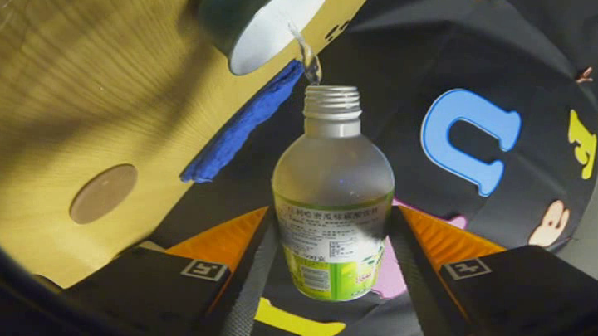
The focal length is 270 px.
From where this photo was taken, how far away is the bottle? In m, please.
0.115 m
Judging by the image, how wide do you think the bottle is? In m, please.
0.056 m
